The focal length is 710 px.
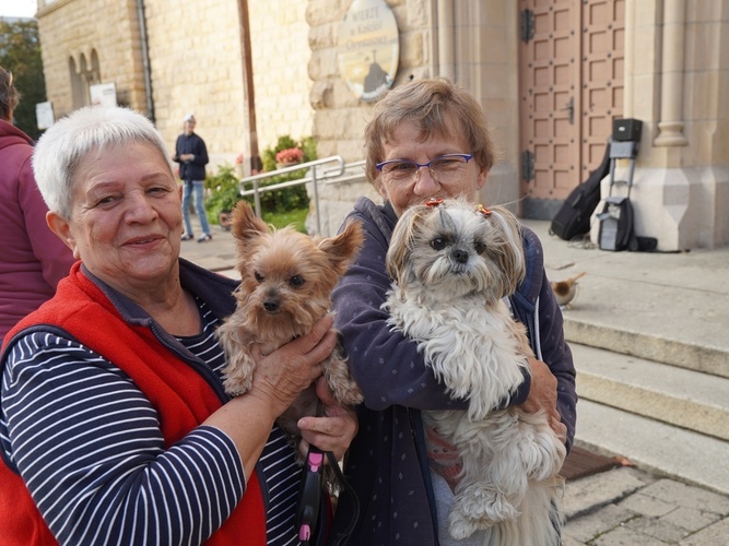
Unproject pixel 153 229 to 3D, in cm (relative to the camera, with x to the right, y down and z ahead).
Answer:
(-58, -12, 194)

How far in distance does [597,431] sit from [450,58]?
6.25m

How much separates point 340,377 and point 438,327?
0.33 m

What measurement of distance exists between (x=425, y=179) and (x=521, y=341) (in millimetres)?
591

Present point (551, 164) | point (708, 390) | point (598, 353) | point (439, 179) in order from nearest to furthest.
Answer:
point (439, 179) < point (708, 390) < point (598, 353) < point (551, 164)

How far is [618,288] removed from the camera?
22.4 feet

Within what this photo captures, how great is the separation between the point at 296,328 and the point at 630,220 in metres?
7.15

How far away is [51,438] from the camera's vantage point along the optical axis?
1.52 metres

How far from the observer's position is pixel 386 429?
6.84ft

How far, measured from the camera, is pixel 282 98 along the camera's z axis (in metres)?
18.7

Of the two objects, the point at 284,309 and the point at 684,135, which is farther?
the point at 684,135

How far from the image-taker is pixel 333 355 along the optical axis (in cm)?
208

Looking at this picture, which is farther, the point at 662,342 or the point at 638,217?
the point at 638,217

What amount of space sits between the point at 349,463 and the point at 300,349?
0.44 meters

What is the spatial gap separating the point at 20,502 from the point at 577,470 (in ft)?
12.0

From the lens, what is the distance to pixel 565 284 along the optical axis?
245 inches

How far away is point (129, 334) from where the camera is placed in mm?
1772

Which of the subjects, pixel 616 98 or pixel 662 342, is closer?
pixel 662 342

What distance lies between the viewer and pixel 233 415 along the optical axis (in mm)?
1787

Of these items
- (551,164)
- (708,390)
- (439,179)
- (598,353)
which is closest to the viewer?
(439,179)

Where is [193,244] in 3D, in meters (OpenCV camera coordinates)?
(-3.38, -0.58, 14.09)

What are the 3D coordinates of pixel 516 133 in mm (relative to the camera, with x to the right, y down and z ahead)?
(2248, -2062, 10407)

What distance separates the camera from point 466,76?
9.82 m
